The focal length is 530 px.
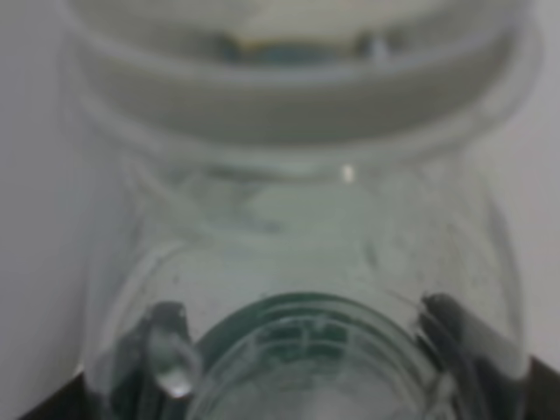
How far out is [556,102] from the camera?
253mm

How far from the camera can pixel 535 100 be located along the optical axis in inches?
10.18

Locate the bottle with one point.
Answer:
[297,263]
